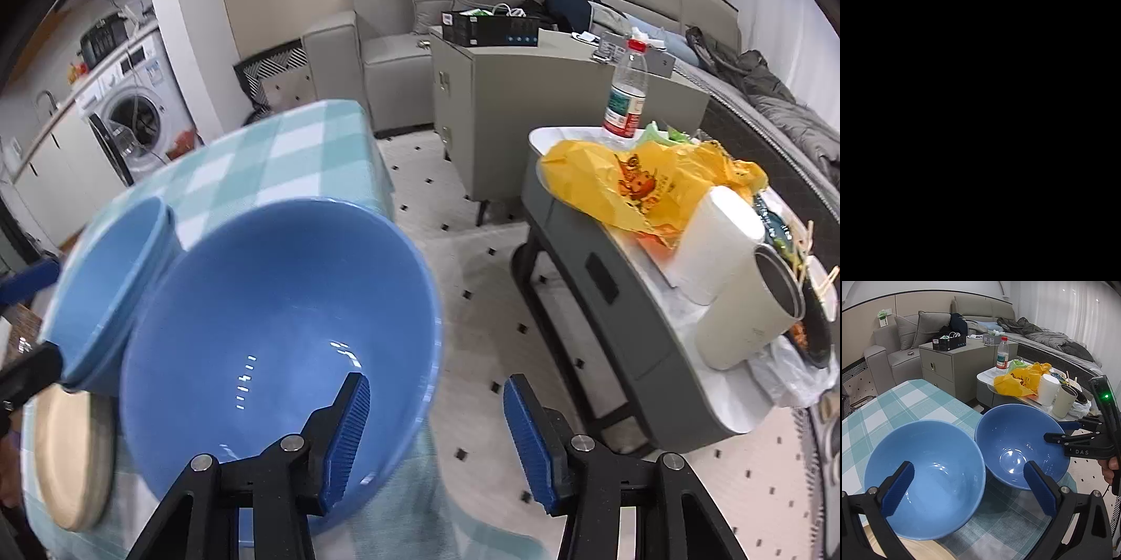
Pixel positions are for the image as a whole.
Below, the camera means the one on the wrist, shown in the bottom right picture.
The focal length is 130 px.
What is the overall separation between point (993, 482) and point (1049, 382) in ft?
1.531

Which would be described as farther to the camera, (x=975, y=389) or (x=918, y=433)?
(x=975, y=389)

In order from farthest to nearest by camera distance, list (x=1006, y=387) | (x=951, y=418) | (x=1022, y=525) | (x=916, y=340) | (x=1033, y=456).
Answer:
(x=916, y=340), (x=1006, y=387), (x=951, y=418), (x=1033, y=456), (x=1022, y=525)

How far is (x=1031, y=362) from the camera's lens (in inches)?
54.14

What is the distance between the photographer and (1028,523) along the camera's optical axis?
0.171 m

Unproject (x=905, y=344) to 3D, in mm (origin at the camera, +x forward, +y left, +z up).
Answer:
(1162, 852, 897)

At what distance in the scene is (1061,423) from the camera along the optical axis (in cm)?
25.2

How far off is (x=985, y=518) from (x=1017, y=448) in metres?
0.152

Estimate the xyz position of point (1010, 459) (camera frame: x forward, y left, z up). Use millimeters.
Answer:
(247, -58, -75)

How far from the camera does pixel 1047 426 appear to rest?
0.797 feet

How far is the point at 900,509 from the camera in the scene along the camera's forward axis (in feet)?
0.426

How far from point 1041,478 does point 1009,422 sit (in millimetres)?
187

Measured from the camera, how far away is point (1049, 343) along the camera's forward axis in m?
1.250

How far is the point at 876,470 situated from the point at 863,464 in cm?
14.6

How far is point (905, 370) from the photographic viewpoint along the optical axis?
961 mm

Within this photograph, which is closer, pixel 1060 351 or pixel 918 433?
pixel 918 433

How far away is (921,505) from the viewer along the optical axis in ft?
0.528
